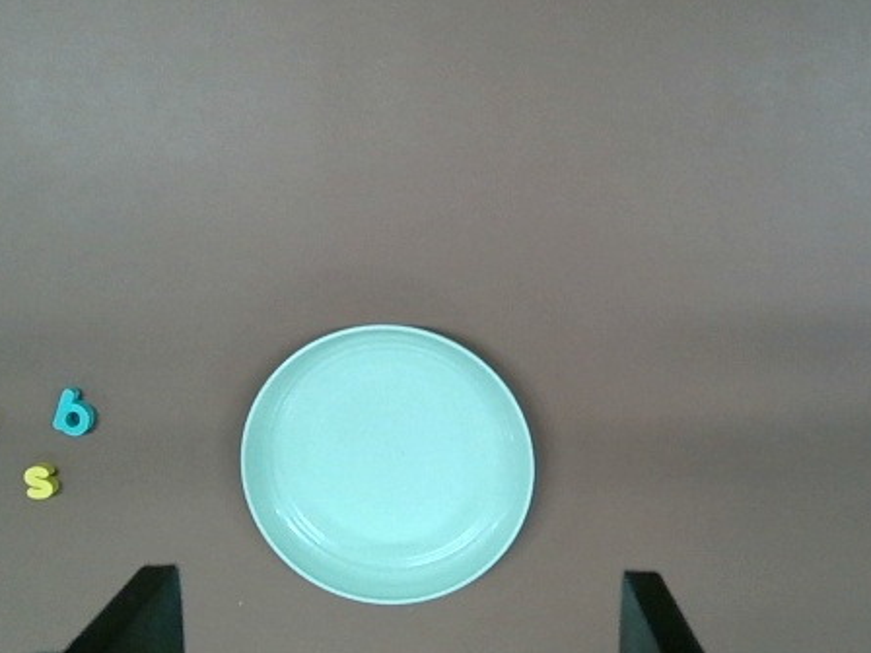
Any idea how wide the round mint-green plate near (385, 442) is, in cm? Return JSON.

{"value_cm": 19.7}

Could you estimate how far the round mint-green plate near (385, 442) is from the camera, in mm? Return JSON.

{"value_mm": 523}

